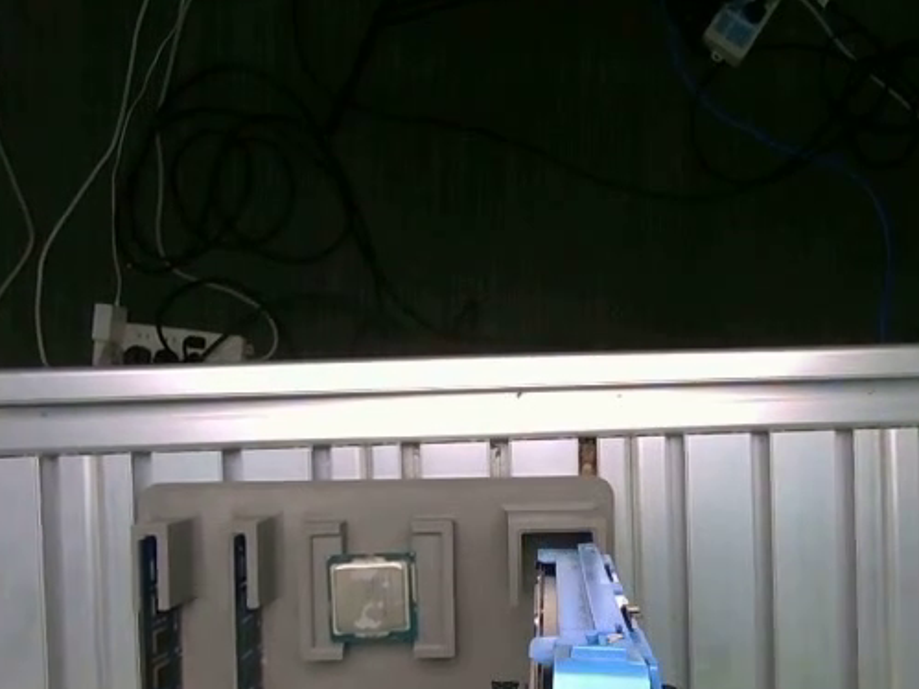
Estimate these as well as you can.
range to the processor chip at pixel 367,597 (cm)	31
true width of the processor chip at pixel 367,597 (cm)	4
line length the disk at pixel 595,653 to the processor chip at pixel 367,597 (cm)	19
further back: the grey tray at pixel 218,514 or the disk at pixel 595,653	grey tray
